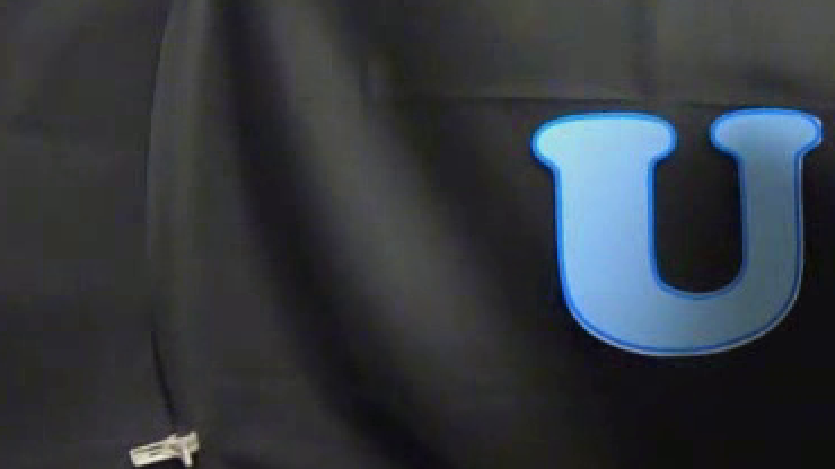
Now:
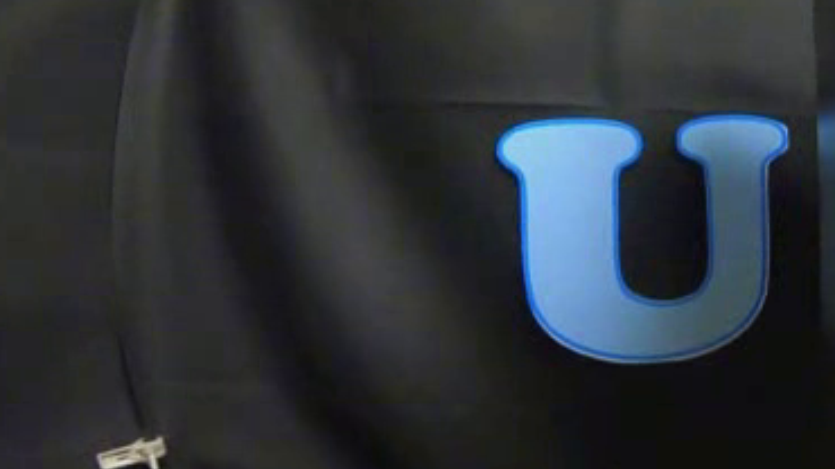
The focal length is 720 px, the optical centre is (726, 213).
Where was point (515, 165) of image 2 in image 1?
[550, 160]
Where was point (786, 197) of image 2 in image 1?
[820, 190]
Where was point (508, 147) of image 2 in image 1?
[543, 142]
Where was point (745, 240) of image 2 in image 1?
[780, 233]
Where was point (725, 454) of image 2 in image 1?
[760, 447]
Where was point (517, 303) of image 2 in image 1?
[554, 297]
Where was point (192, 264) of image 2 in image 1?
[227, 261]
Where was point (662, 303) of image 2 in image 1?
[697, 296]
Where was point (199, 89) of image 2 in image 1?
[232, 86]
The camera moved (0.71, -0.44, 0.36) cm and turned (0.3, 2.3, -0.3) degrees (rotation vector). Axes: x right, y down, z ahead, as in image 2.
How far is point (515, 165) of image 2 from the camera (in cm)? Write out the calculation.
Same point in image 1: (550, 160)
Lens distortion: too large to triangulate
Depth by eye: about 76.7 cm
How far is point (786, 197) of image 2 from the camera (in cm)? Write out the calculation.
Same point in image 1: (820, 190)
Lens distortion: small
Without the rotation = (820, 190) rotated by (-0.3, -2.3, 0.3) degrees = (791, 194)
Disparity in x = 791 - 786 = 5 px, too small to triangulate
Depth by eye: about 81.5 cm
